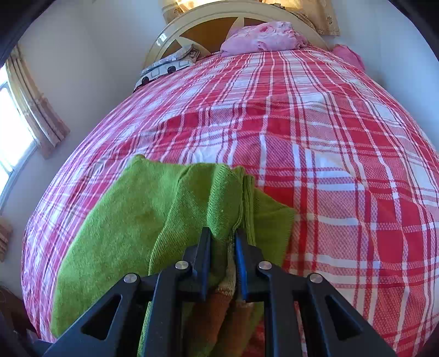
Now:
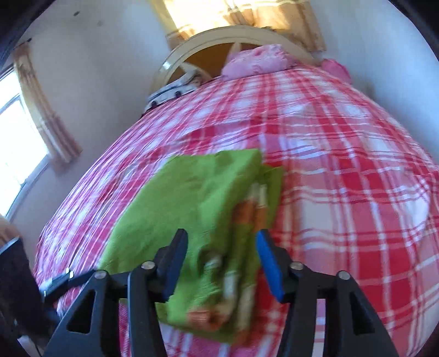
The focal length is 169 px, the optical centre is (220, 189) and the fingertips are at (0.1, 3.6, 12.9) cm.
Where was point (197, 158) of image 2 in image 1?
[163, 170]
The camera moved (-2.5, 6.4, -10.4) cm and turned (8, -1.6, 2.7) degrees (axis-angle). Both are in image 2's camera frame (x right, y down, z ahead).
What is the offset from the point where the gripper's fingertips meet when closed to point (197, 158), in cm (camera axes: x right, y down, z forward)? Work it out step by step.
In image 1: (163, 170)
Lens distortion: small
Without the rotation = (163, 170) rotated by (-8, 1.6, -2.7) degrees = (168, 196)
Parallax in y = 196 - 158 = 38 px
Pixels from centre = 196 - 189 = 7 px
Depth = (focal length * move down - pixels from centre * move ahead) / parallax = (169 * 6.4 - 7 * (-10.4)) / 38 = (1081.6 - (-72.8)) / 38 = 1154.4 / 38 = 30.4 cm
Right of the camera = (x - centre x) * depth / focal length = (197 - 220) * 30.4 / 169 = -4.1 cm
Down from the camera = (y - centre y) * depth / focal length = (158 - 189) * 30.4 / 169 = -5.6 cm
Offset = (right, down, depth) - fingertips = (-4.1, -5.6, 30.4) - (0.1, 3.6, 12.9) = (-4.2, -9.2, 17.5) cm
Would closing now pinch that exact spot? no
